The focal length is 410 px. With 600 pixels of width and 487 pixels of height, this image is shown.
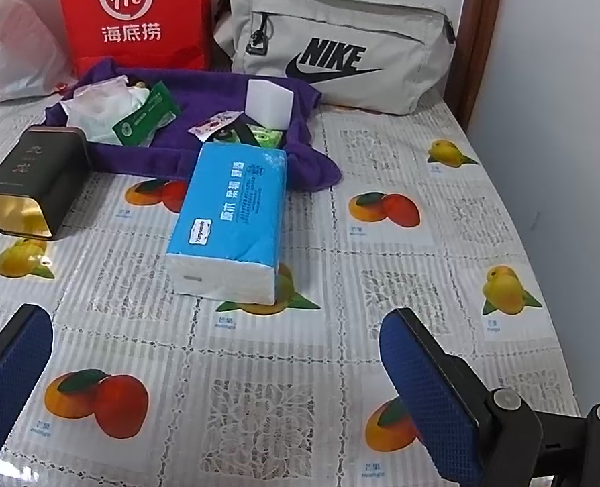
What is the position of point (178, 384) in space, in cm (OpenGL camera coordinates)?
(-8.8, -11.0, -29.4)

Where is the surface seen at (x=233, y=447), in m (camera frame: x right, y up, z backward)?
(-0.040, -0.146, -0.267)

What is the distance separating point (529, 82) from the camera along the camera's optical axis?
57.8 cm

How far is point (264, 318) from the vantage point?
0.345m

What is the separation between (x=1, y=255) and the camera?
13.42 inches

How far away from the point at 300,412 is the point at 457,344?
0.153m

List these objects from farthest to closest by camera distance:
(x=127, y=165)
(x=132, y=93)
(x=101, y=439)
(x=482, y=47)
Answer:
(x=482, y=47) → (x=132, y=93) → (x=127, y=165) → (x=101, y=439)

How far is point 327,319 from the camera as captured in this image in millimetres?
352

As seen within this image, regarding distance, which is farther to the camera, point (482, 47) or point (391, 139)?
point (482, 47)

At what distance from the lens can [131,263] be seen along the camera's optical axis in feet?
1.200

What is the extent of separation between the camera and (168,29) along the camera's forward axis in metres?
0.537

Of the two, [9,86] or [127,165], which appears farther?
[9,86]

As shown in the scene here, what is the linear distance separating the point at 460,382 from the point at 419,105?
2.085ft

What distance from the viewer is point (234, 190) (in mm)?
360

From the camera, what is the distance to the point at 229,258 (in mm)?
315

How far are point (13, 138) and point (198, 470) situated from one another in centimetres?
50.8

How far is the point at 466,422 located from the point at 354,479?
0.231m

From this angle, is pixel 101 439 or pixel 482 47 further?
pixel 482 47

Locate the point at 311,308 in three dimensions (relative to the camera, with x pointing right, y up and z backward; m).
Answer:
(0.011, -0.057, -0.358)

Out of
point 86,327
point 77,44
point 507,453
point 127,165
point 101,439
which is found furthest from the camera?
point 77,44

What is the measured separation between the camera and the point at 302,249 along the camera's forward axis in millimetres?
404

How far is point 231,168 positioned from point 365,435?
263mm

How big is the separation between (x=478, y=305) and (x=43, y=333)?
37.6cm
